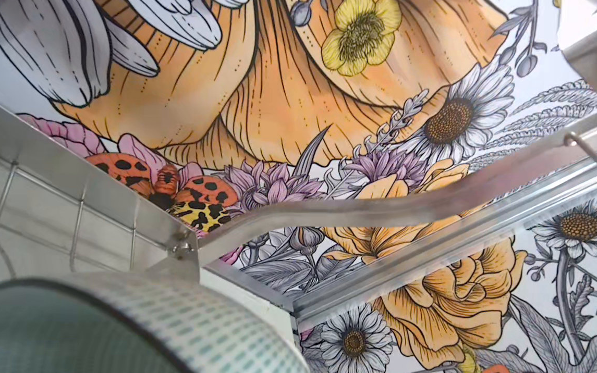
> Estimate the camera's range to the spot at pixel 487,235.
49.0 centimetres.
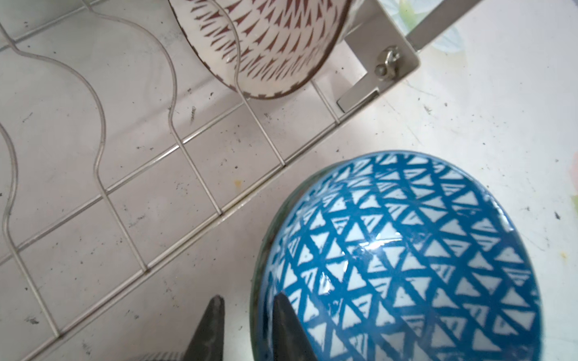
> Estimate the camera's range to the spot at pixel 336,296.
14.4 centimetres.
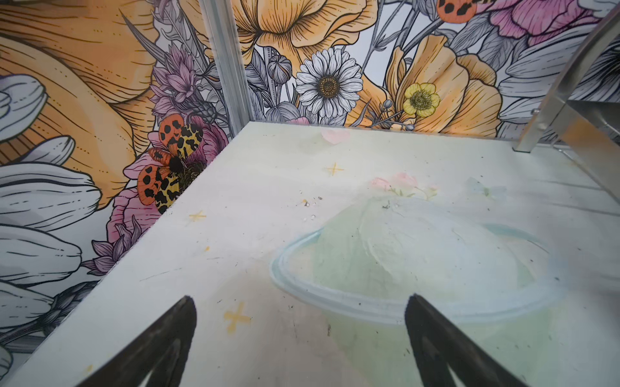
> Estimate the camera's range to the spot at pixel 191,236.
25.3 centimetres.
